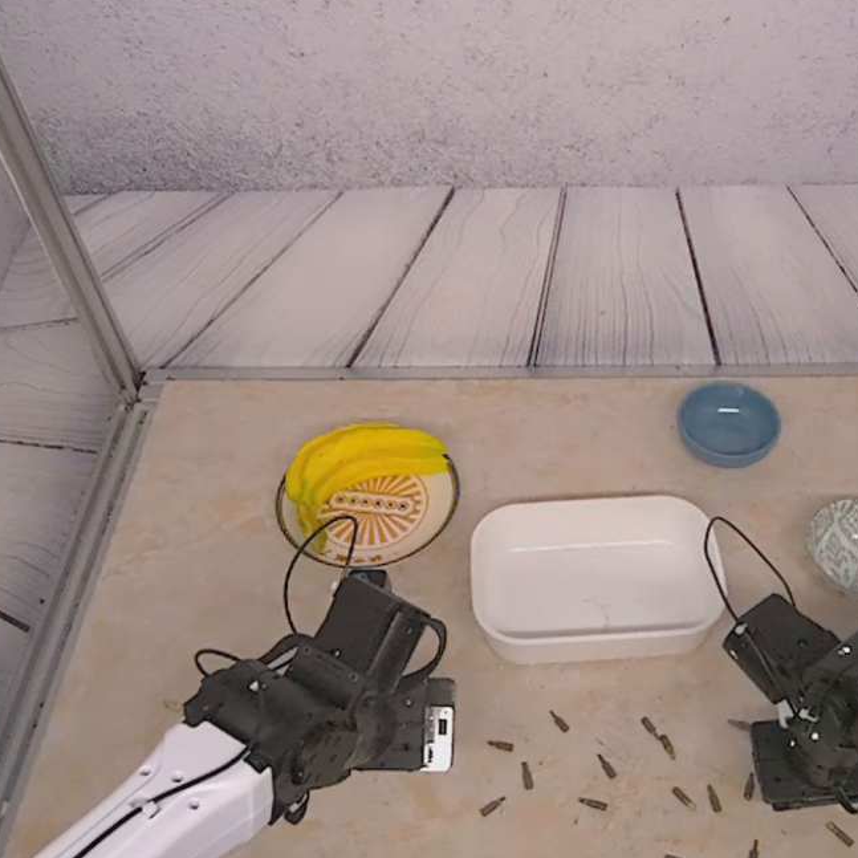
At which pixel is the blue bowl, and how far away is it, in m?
(720, 423), 1.155 m
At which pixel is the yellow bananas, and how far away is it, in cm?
(325, 462), 107.4 cm
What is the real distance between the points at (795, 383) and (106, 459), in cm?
84.3
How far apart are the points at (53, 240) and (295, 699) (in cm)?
73.3
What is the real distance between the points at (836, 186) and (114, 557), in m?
0.872
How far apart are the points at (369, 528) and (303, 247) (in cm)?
33.1
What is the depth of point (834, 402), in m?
1.209
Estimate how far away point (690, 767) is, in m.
0.912
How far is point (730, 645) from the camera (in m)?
0.779
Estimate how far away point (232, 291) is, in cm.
118.0
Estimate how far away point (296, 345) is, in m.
1.247
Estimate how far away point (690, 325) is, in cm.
121.8
